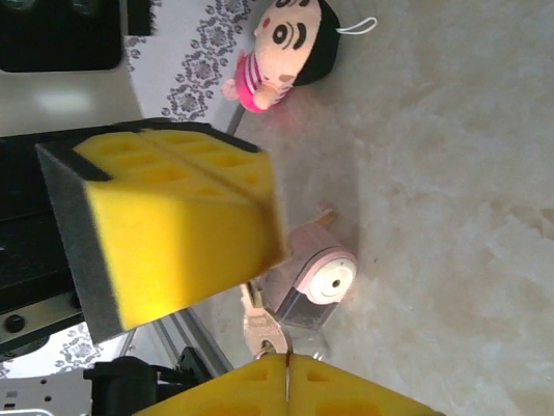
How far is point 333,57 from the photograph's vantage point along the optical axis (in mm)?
501

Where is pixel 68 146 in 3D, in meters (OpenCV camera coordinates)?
(-0.055, -0.016, 0.109)

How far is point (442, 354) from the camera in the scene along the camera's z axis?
0.964ft

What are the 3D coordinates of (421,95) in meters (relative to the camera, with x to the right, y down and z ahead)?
(0.138, -0.107, 0.390)

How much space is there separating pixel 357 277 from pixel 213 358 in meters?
0.248

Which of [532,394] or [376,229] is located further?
[376,229]

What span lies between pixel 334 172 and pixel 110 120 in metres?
0.332

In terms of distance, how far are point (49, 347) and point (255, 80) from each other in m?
0.557

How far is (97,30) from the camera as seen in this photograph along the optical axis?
0.128 metres

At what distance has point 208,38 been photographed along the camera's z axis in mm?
684

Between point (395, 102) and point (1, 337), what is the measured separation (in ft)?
1.273

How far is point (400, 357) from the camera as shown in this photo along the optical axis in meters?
0.318

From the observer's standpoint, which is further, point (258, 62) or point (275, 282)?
point (258, 62)

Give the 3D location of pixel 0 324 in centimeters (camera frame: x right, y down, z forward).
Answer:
(-7.8, 3.3, 11.4)

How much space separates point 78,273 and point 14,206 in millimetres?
31

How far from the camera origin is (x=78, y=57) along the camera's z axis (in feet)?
0.423

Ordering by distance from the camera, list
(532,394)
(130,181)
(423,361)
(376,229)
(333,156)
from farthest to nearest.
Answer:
(333,156)
(376,229)
(423,361)
(532,394)
(130,181)

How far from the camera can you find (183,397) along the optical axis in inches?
2.76

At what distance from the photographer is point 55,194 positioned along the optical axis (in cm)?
10.4

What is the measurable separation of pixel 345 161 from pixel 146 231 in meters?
0.378

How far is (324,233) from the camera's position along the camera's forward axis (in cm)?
38.0

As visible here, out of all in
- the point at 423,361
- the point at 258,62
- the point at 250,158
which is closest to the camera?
the point at 250,158

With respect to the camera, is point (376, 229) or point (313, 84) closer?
point (376, 229)
